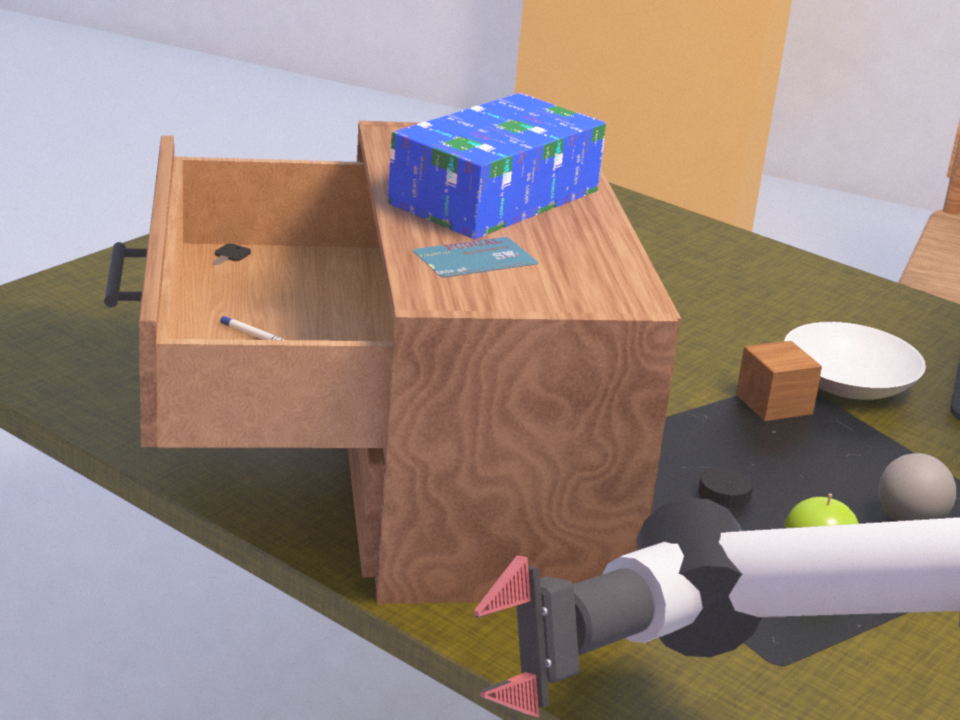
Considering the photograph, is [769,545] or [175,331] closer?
[769,545]

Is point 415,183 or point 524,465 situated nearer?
point 524,465

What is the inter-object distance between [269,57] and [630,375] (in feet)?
11.335

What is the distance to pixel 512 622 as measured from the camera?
50.14 inches

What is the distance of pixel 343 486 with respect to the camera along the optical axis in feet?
4.688

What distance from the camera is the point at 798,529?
43.16 inches

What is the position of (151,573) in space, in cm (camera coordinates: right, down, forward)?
(-48.2, 31.3, 236.9)

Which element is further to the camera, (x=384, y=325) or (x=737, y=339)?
(x=737, y=339)

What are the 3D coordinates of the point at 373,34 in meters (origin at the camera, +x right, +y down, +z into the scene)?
(-0.286, -0.873, 4.332)

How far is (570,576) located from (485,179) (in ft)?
1.062

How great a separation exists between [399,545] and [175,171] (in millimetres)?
434

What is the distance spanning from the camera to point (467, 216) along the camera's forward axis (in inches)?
51.00

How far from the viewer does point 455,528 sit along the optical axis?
1.257 meters

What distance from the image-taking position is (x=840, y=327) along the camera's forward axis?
1.729 metres

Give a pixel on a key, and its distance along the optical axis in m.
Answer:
[231,253], 1.513 m

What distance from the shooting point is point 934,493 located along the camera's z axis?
1.403 meters

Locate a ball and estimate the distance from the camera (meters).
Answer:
[917,488], 1.403 meters

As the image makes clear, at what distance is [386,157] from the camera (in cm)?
144.6

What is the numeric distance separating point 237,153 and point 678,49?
1.125 metres
